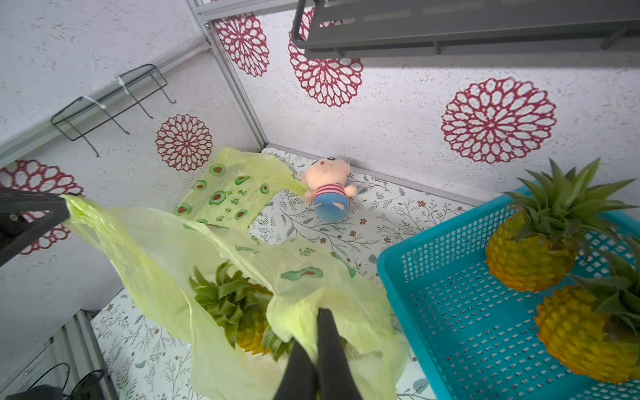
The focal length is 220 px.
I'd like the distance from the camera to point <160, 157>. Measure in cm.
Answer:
Roughly 67.7 centimetres.
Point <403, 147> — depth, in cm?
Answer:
Close to 57.3 centimetres.
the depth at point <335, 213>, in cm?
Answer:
It's about 54.9 centimetres away.
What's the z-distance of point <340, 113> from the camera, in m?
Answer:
Its depth is about 0.615 metres.
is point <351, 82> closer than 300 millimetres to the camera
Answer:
nope
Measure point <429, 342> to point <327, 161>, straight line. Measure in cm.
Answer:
41.3 centimetres or so.
